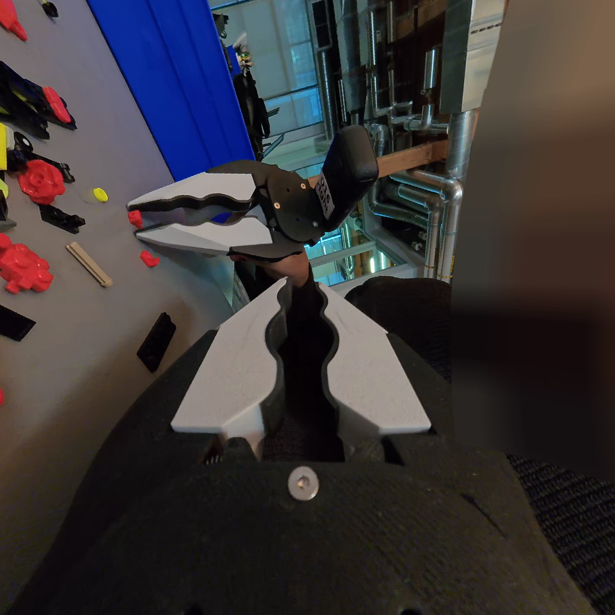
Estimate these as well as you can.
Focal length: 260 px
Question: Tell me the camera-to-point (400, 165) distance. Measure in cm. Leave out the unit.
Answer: 276.7

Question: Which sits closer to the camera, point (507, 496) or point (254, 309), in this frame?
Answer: point (507, 496)

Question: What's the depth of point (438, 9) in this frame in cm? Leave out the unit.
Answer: 265.3

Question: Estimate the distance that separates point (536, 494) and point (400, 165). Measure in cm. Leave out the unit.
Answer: 320.6

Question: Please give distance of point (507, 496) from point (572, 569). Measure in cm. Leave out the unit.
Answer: 14.7

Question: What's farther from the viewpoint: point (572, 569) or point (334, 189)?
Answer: point (334, 189)

